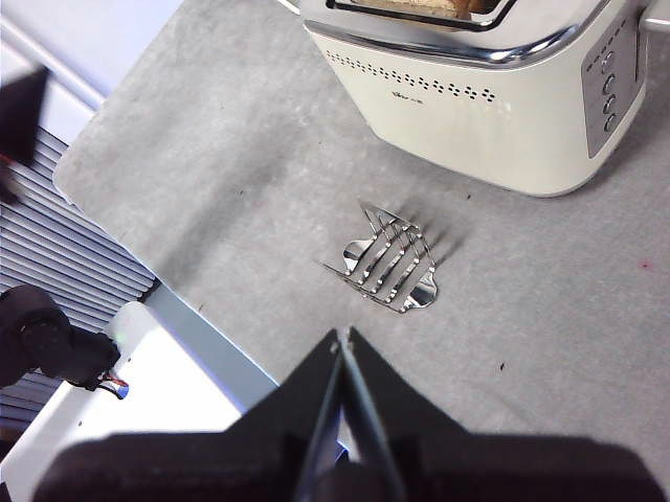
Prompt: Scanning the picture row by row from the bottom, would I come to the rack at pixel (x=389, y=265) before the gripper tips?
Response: No.

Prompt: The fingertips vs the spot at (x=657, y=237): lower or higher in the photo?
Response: In the photo, the fingertips appear lower than the spot at (x=657, y=237).

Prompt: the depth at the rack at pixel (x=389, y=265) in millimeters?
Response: Around 463 millimetres.

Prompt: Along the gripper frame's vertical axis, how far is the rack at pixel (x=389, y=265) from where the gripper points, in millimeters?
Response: Move the gripper 110 millimetres down.

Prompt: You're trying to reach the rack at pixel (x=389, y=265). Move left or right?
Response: I'd say right.

